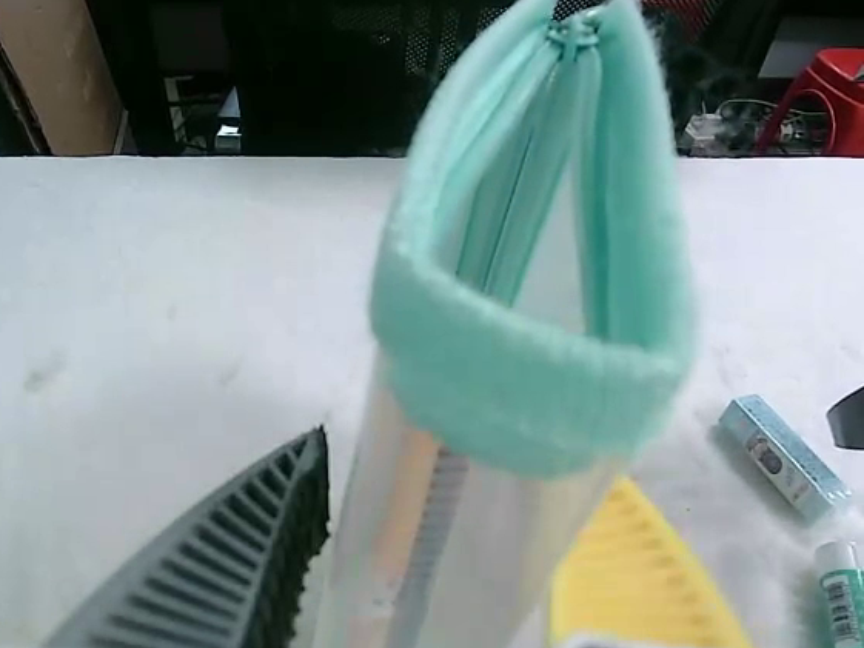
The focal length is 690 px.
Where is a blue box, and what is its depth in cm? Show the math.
Position in the image: (786, 459)
Endpoints: (764, 474), (801, 439)
Size in the image = √((801 − 764)² + (474 − 439)²) = 51 px
Real size ≈ 2.1 cm
Distance from the camera = focal length × real size / size in the image = 690 × 2.1 / 51 = 28.4 cm
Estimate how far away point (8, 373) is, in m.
0.330
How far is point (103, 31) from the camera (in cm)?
125.6
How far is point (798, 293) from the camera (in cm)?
39.9
